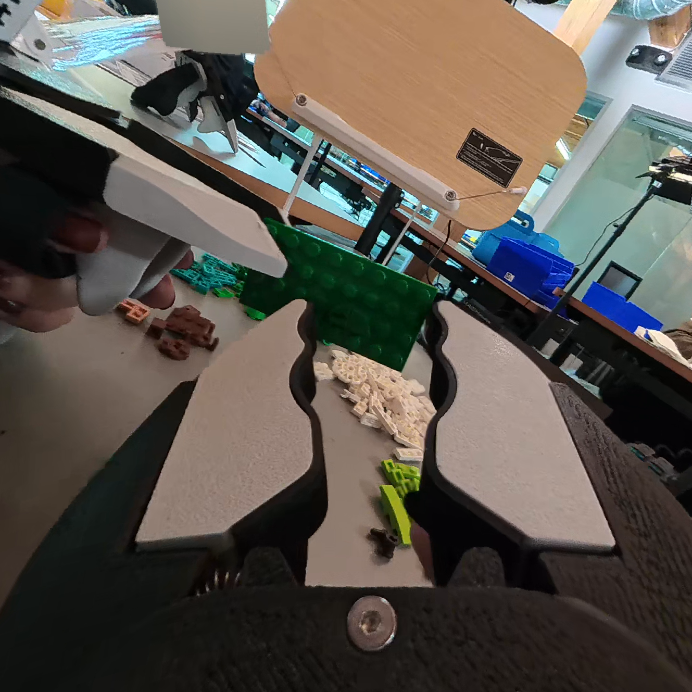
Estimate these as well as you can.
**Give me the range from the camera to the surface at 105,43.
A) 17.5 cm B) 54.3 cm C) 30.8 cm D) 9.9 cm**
B

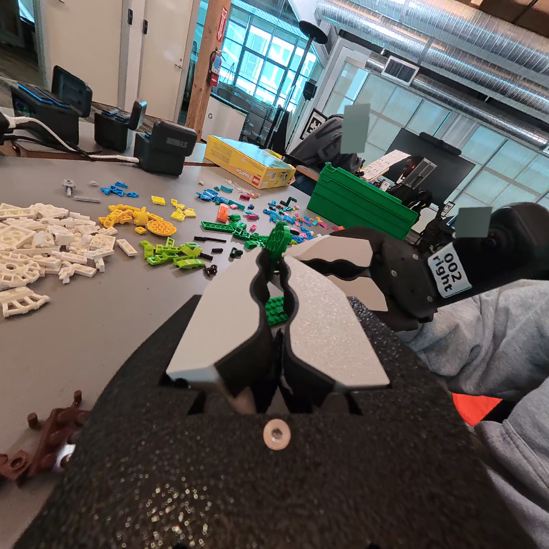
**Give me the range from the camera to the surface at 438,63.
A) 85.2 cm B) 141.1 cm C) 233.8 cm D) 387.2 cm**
D

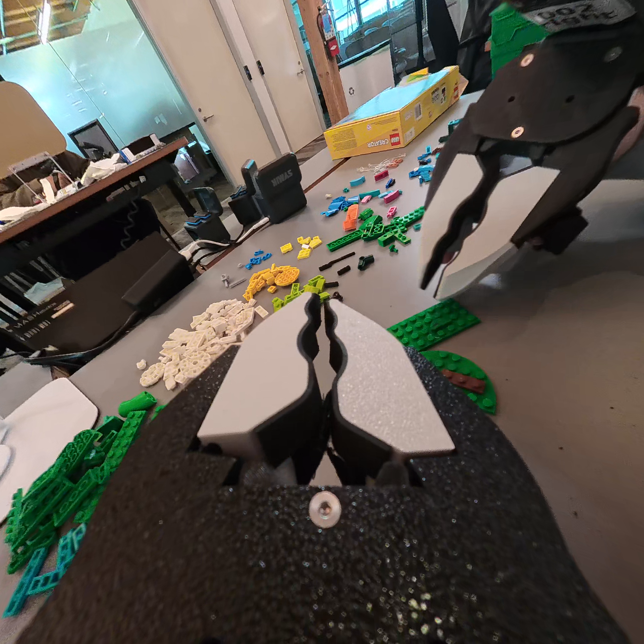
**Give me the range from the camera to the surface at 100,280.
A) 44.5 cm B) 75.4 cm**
A

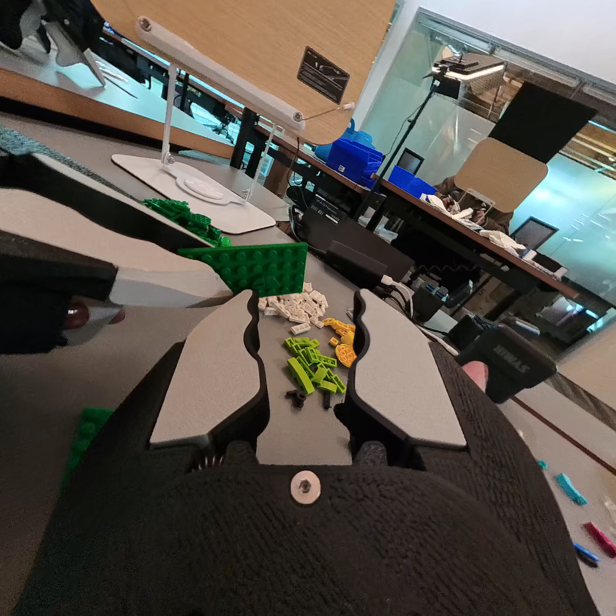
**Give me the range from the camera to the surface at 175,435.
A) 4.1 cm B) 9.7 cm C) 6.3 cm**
C

